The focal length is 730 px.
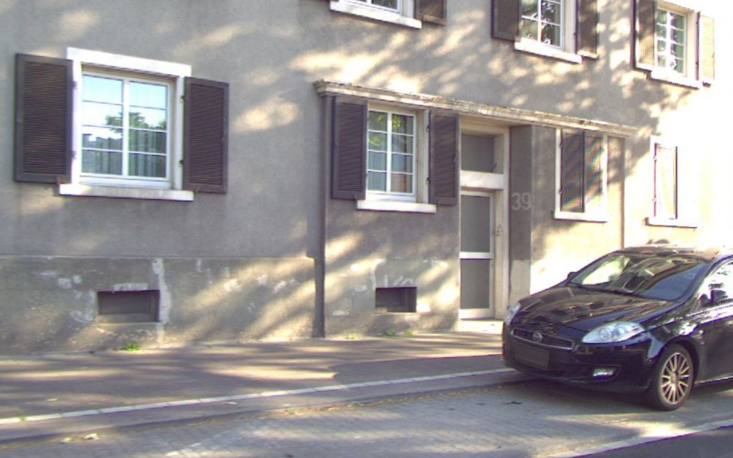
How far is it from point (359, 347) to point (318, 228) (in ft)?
6.82

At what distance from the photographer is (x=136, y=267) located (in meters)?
8.97

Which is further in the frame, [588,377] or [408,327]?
[408,327]

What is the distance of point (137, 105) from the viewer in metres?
9.60

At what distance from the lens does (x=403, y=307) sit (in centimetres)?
1131

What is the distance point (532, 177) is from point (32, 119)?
27.3 feet

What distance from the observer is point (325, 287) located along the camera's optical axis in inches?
414

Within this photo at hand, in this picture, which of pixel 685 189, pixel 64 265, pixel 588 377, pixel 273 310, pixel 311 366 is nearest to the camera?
pixel 588 377

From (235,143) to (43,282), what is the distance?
3.07 metres

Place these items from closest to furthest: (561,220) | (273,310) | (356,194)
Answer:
(273,310) < (356,194) < (561,220)

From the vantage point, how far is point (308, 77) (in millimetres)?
10497

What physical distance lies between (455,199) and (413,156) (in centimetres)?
127

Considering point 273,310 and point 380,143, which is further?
point 380,143

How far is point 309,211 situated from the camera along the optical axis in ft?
34.5

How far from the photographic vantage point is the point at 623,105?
1462cm

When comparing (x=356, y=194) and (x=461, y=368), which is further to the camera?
(x=356, y=194)

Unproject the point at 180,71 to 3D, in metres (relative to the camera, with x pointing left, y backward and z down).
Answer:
(2.44, -9.37, -1.97)

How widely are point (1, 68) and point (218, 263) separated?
11.4 ft

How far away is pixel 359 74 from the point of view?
11106 mm

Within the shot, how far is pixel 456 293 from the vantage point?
42.2 ft

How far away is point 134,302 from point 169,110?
96.6 inches

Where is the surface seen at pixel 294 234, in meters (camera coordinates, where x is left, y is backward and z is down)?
(1.05, -10.35, 0.07)

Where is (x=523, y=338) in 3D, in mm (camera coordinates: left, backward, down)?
(-1532, -7266, 1040)
